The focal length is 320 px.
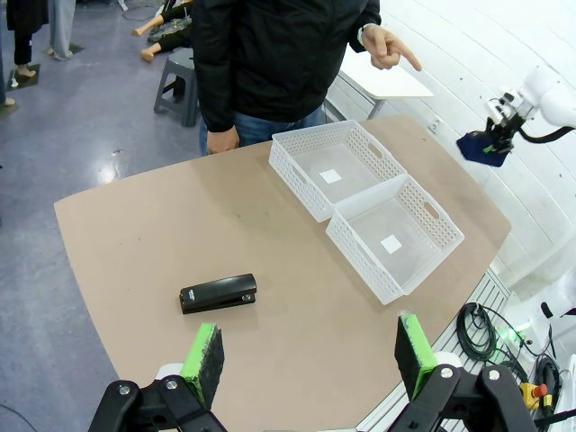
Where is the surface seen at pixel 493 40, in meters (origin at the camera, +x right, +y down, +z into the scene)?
(1.114, -1.073, 1.341)

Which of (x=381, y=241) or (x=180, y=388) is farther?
(x=381, y=241)

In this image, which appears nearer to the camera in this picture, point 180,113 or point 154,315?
point 154,315

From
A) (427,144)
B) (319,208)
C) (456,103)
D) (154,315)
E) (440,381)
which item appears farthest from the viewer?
(456,103)

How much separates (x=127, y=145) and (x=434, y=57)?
77.24 inches

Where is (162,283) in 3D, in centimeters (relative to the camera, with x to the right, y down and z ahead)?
(-20.8, 8.2, 48.4)

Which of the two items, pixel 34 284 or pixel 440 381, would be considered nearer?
pixel 440 381

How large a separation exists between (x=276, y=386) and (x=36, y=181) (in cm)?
175.4

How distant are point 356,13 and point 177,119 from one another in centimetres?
169.4

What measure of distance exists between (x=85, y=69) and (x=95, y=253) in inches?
98.24

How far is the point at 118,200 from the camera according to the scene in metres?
0.535

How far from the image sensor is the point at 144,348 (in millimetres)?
418

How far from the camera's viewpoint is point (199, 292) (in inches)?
18.03

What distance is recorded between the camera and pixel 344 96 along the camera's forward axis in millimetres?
2312

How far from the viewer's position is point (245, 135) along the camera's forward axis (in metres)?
0.814

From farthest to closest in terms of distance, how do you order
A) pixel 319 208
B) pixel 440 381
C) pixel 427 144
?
pixel 427 144 > pixel 319 208 > pixel 440 381

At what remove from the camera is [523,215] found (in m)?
1.676

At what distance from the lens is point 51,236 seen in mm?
1252

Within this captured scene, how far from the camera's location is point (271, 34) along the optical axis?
0.577 metres

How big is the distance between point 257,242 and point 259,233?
0.072 feet

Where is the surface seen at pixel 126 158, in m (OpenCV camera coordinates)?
(-0.973, -0.429, 1.689)

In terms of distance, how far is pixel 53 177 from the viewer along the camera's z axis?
4.724 ft

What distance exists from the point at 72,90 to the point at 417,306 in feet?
8.441
